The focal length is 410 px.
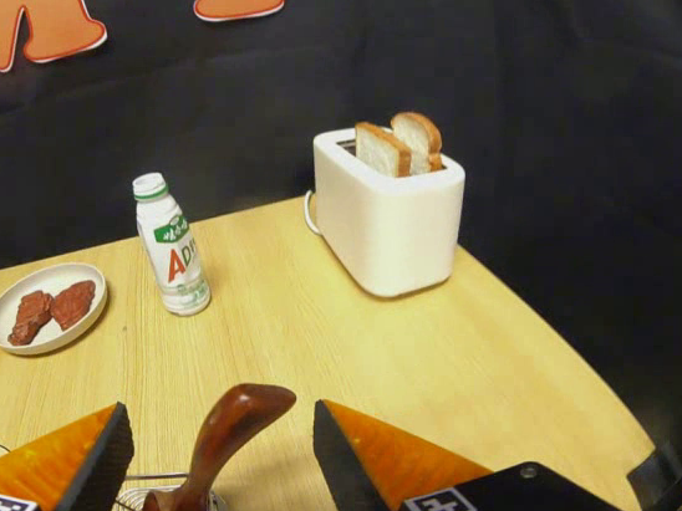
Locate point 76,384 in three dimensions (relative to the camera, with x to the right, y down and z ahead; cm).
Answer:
(-28.2, 17.4, 35.5)

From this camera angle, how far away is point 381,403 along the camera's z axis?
0.35 meters

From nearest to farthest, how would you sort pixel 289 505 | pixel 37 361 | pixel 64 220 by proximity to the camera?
pixel 289 505, pixel 37 361, pixel 64 220

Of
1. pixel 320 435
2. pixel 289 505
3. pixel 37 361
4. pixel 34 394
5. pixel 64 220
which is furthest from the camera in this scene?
pixel 64 220

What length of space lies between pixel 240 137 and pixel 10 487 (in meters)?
0.71

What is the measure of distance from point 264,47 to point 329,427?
0.68 metres

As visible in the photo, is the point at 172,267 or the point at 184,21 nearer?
the point at 172,267

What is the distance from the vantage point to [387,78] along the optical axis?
0.73 metres

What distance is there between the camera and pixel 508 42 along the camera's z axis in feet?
2.36

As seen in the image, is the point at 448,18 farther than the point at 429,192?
Yes

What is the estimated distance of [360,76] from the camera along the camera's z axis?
705mm

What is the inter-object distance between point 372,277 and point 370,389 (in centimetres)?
14.8

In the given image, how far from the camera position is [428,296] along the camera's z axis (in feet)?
1.57

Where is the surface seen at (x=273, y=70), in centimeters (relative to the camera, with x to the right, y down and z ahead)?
(-10.1, -37.1, 63.4)

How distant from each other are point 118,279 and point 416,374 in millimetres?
454

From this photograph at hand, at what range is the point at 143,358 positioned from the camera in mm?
398

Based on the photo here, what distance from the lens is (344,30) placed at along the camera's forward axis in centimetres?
63.7

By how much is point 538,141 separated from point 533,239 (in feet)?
0.81

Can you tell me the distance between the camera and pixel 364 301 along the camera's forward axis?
1.567 ft

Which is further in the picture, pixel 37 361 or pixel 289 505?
pixel 37 361

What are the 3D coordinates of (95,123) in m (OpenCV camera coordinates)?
(-0.411, -0.263, 0.561)

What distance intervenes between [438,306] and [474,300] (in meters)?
0.05

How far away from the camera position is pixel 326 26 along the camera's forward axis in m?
0.62
